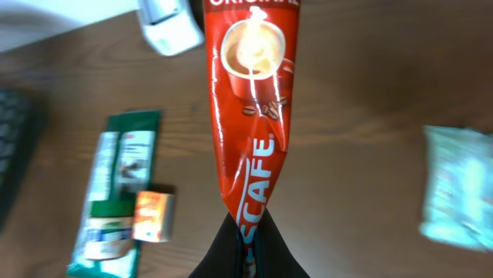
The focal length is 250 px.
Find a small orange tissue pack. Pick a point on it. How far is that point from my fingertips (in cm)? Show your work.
Where the fingertips would meet: at (243, 229), depth ≈ 9.5 cm
Small orange tissue pack: at (152, 215), depth ≈ 39.0 cm
Forward = object depth − fingertip depth = 39.0 − 9.5 = 29.5 cm
Right of the fingertips ≈ -14.3 cm
Down from the fingertips ≈ 8.7 cm
Total distance = √(forward² + right² + down²) = √(29.5² + (-14.3)² + 8.7²) = 33.9 cm
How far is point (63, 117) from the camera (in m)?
0.566
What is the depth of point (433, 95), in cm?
32.2
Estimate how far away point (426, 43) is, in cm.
34.0
